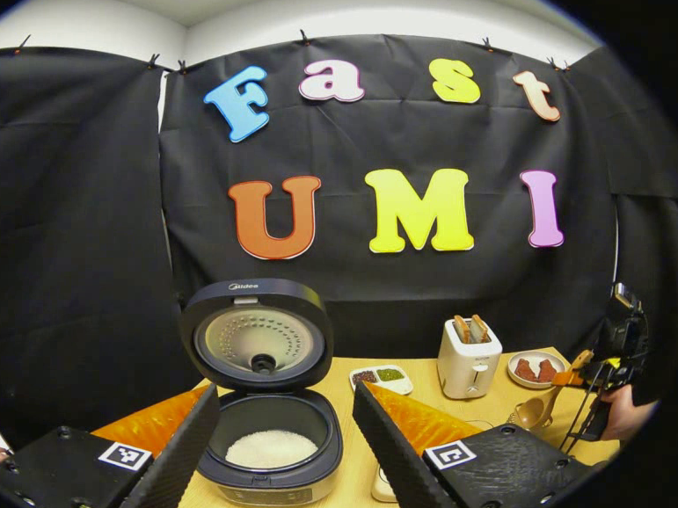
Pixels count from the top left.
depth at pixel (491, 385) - 56.8 centimeters
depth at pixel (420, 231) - 83.4 centimeters
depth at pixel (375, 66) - 76.8 centimeters
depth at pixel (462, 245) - 81.5 centimeters
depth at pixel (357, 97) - 79.5 centimeters
